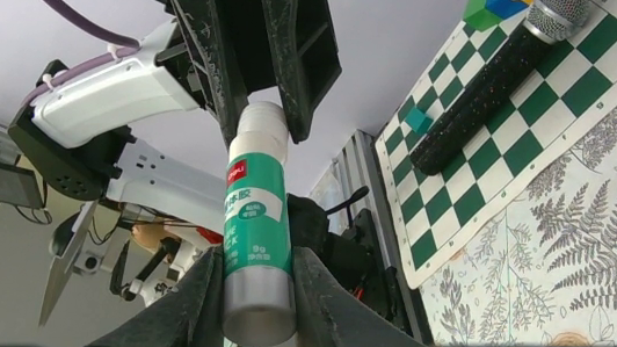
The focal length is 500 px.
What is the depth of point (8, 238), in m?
2.50
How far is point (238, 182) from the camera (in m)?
0.15
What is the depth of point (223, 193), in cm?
57.4
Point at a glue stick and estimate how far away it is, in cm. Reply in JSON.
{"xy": [259, 301], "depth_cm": 12.0}
